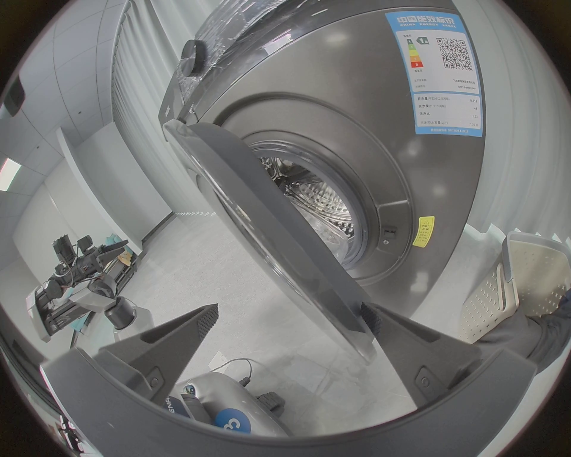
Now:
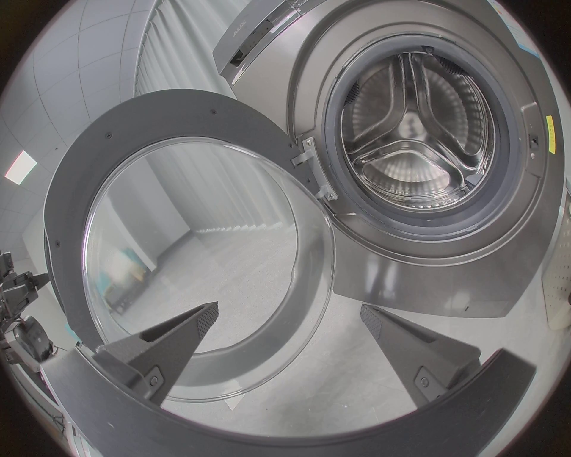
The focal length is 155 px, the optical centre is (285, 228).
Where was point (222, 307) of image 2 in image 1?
[198, 288]
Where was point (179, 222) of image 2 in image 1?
[161, 204]
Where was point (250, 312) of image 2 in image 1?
[219, 293]
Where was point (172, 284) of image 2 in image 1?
[158, 267]
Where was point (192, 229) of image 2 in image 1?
[174, 211]
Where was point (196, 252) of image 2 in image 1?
[177, 235]
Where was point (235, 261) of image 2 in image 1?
[210, 247]
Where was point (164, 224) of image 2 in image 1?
[147, 208]
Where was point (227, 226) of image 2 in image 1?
[205, 211]
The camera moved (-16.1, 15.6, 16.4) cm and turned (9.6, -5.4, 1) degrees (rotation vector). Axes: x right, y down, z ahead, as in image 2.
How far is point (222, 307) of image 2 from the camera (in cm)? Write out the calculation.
In image 1: (198, 288)
Lens distortion: too large to triangulate
Depth ≈ 79.5 cm
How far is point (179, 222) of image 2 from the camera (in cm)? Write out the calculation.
In image 1: (161, 204)
Lens distortion: too large to triangulate
Depth ≈ 280.2 cm
